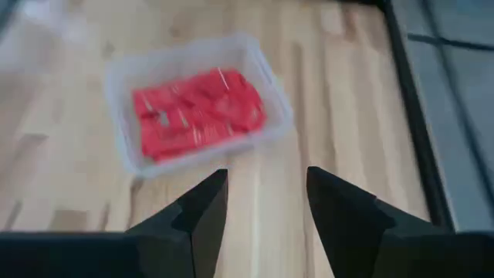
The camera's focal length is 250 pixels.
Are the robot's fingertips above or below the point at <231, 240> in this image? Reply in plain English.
In the image, the robot's fingertips are above the point at <231, 240>.

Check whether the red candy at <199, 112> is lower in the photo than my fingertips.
No.

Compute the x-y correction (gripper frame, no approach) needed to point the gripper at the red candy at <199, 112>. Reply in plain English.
It's 3.3 inches to the left and 1.6 inches down in the gripper's frame.

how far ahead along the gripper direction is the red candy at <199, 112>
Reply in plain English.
11.0 inches along the approach axis.

